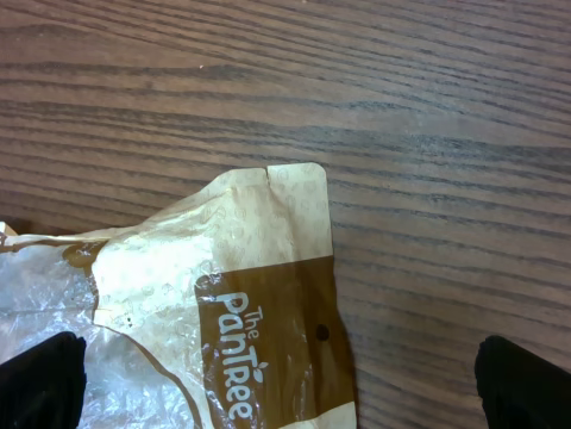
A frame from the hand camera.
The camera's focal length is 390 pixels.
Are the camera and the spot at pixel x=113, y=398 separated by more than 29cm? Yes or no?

No

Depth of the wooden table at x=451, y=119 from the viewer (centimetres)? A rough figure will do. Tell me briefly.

17cm from the camera.

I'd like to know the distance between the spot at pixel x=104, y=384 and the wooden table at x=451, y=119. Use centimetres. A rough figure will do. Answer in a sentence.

My estimate is 19cm.

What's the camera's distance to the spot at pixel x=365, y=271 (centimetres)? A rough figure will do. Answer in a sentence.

The spot at pixel x=365, y=271 sits about 18cm away.

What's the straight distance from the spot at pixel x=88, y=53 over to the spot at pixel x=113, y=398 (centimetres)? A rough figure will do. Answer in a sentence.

That's roughly 17cm.

